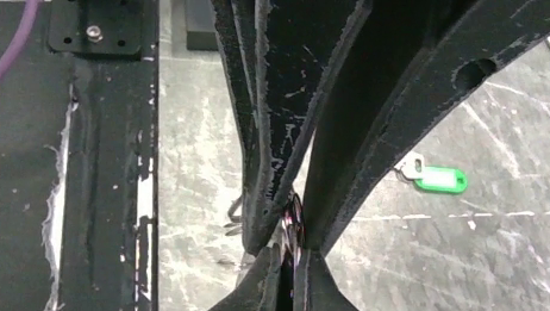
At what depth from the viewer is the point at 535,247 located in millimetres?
421

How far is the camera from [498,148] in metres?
0.455

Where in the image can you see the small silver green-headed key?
(437, 176)

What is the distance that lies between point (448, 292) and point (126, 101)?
0.295 metres

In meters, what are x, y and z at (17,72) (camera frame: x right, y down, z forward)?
(-0.195, -0.063, 0.414)

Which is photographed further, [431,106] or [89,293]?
[89,293]

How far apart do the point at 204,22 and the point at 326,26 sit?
0.362 metres

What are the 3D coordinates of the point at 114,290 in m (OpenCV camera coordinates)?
(-0.110, 0.094, 0.361)

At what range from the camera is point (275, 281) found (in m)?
0.113

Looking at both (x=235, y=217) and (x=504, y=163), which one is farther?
(x=504, y=163)

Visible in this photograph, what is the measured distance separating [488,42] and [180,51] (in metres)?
0.381

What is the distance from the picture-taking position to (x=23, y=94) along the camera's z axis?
407mm

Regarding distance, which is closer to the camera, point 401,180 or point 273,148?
point 273,148

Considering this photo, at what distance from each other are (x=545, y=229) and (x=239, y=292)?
0.406 metres

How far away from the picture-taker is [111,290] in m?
0.360

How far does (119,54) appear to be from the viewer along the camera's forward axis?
428mm

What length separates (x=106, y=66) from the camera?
16.91 inches

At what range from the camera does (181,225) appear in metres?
0.387
